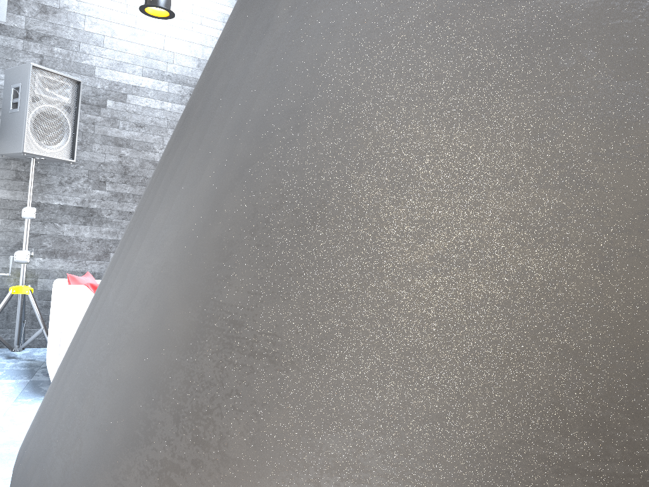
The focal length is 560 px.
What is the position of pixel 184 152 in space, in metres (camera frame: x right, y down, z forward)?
(-0.08, -0.05, 0.34)

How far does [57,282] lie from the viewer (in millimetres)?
4104

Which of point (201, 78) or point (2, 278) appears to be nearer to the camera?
point (201, 78)

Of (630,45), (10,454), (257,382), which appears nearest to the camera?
(630,45)

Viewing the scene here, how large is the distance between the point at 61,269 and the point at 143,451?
5.29m

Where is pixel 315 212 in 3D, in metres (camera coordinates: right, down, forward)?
(0.00, -0.01, 0.22)

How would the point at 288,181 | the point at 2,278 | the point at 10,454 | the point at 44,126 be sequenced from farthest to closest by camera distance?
the point at 2,278 > the point at 44,126 > the point at 10,454 > the point at 288,181

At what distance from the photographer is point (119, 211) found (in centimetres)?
522

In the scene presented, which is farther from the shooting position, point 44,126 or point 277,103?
point 44,126

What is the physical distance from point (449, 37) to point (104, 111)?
5.45 meters

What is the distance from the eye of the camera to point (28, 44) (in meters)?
4.82

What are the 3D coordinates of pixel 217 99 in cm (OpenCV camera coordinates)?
(-6, -8, 33)

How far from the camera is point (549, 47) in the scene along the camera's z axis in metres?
0.19

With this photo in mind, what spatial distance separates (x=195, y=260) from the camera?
0.26 metres

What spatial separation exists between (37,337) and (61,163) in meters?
1.54

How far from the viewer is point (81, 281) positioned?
3950 mm

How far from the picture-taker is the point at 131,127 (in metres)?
5.25

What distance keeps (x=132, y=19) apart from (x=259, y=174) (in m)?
5.65

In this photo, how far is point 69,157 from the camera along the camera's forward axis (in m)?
4.57

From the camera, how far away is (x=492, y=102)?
0.19 meters

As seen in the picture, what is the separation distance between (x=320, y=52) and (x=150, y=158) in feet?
17.7

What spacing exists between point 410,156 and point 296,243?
0.05 metres

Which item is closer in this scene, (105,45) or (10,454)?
(10,454)
